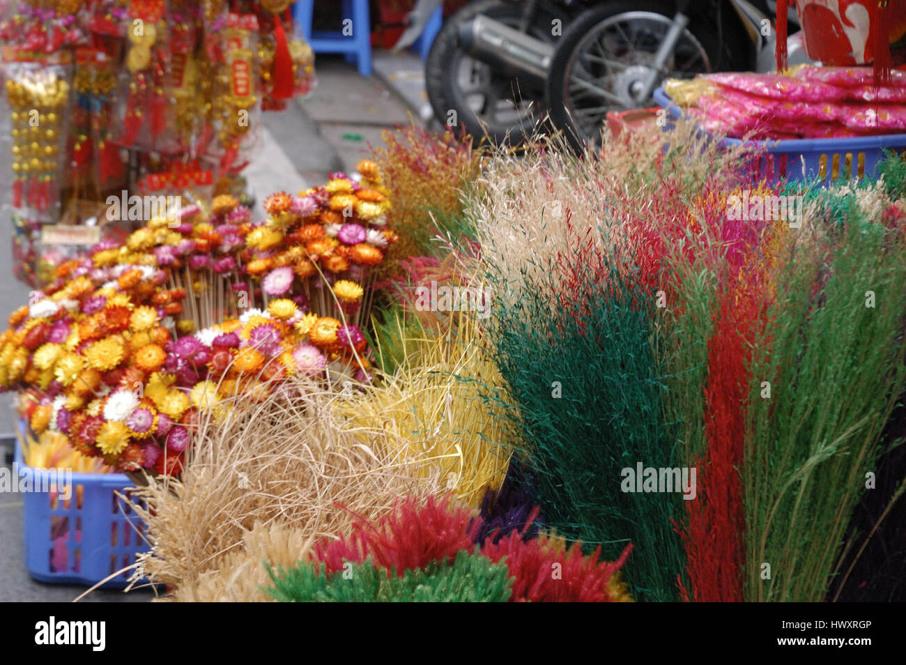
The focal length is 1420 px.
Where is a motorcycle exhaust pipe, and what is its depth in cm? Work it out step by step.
Pixel: (506, 48)
Endpoints: (458, 27), (550, 67)
Apparent size = sqrt((550 - 458)^2 + (67 - 27)^2) = 100 px
Actual size: about 31.2 cm
Distance from the camera = focal length * actual size / apparent size = 1420 * 31.2 / 100 = 443.0 cm
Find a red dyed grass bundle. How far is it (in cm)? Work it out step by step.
Pixel: (456, 534)
Endpoints: (320, 543), (619, 578)
Apparent size = sqrt((619 - 320)^2 + (578 - 543)^2) = 301 px
Actual size: about 34.0 cm
Distance from the camera = focal length * actual size / apparent size = 1420 * 34.0 / 301 = 160.4 cm
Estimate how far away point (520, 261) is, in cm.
174.3
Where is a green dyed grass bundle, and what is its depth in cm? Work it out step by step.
Pixel: (592, 413)
Endpoints: (553, 265), (643, 600)
Apparent size = sqrt((643 - 553)^2 + (600 - 265)^2) = 347 px
Actual size: about 40.4 cm
Distance from the camera = focal length * actual size / apparent size = 1420 * 40.4 / 347 = 165.3 cm
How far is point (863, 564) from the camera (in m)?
1.642
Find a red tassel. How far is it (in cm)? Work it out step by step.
Pixel: (281, 64)
Endpoints: (278, 17), (283, 99)
Apparent size = sqrt((283 - 278)^2 + (99 - 17)^2) = 82 px
Actual size: about 18.7 cm
Distance from the camera = focal length * actual size / apparent size = 1420 * 18.7 / 82 = 323.8 cm
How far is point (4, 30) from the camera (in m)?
2.886
